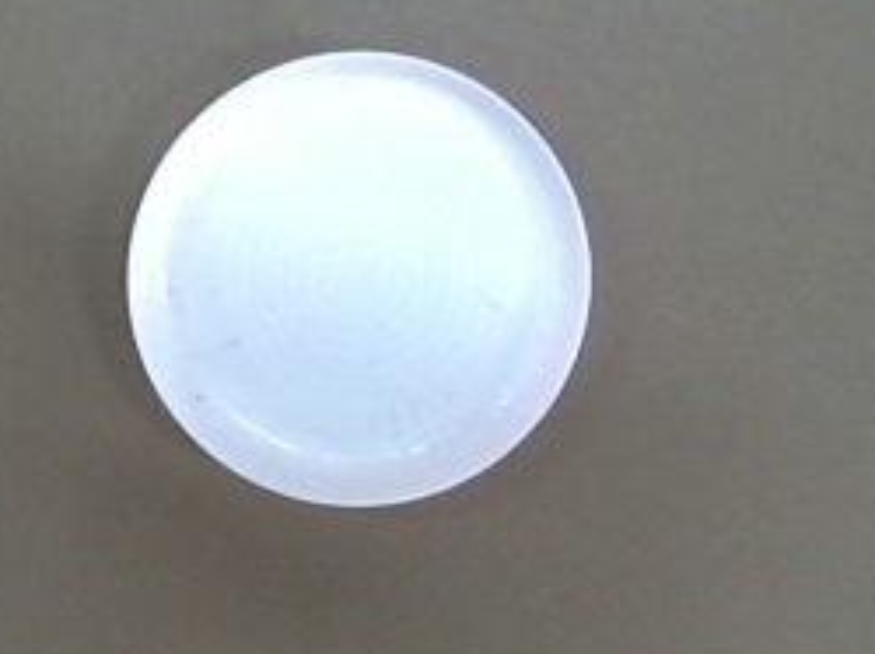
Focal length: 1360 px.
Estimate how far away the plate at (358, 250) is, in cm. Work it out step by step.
Actual size ≈ 18.6 cm
Opposite edges: (127, 279), (589, 279)
Apparent size = 589 − 127 = 462 px
Depth = focal length × actual size / apparent size = 1360 × 18.6 / 462 = 54.8 cm
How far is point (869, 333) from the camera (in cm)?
56.1
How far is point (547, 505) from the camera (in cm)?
57.4
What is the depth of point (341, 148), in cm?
54.8
